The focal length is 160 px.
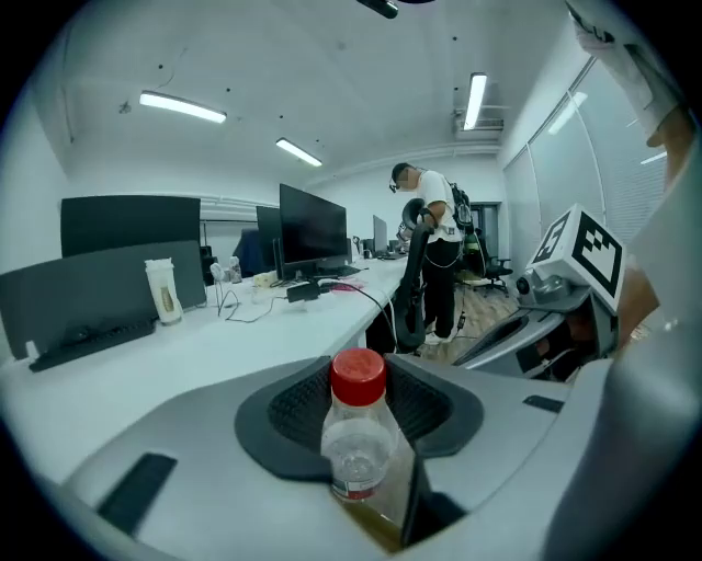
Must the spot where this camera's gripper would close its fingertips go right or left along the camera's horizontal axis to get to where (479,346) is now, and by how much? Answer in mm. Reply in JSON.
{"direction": "right", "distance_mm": 123}

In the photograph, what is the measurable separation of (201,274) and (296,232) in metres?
0.437

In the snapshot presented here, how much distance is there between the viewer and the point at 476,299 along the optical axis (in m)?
2.301

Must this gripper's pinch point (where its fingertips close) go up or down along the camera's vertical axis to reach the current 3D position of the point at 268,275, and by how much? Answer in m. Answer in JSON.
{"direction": "up", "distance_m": 0.064}

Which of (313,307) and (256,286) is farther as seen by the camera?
(256,286)

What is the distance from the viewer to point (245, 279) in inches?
44.89

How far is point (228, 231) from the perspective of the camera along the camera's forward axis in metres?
3.115

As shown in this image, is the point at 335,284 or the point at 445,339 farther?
the point at 445,339

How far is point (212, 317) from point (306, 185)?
506.2 cm

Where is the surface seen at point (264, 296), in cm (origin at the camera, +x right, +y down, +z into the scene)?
(-36.5, 7.8, 63.6)

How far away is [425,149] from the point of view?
279.9cm

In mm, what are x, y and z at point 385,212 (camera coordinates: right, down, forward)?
(756, -1523, 3643)

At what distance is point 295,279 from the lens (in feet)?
2.941

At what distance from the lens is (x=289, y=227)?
68.7 centimetres

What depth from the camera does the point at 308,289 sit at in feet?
1.437

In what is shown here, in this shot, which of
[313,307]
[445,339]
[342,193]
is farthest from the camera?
[342,193]

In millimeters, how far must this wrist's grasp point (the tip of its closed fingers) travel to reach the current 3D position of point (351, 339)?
268

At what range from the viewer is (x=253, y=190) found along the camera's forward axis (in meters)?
3.106

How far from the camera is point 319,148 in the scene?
11.049 feet

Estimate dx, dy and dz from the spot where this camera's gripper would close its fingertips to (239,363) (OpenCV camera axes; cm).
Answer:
(-18.7, 8.3, 10.5)

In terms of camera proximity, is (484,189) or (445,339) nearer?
(445,339)

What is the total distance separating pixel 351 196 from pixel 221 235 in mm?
3203

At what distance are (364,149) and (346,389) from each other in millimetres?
4797

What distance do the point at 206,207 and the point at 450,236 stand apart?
149.07 inches

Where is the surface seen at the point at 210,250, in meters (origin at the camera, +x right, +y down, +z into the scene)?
(-2.488, -0.475, 2.338)

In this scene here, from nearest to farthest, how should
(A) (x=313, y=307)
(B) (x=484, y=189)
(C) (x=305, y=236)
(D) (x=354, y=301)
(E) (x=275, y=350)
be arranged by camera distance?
(E) (x=275, y=350) < (A) (x=313, y=307) < (D) (x=354, y=301) < (C) (x=305, y=236) < (B) (x=484, y=189)

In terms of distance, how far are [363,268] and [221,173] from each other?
11.497ft
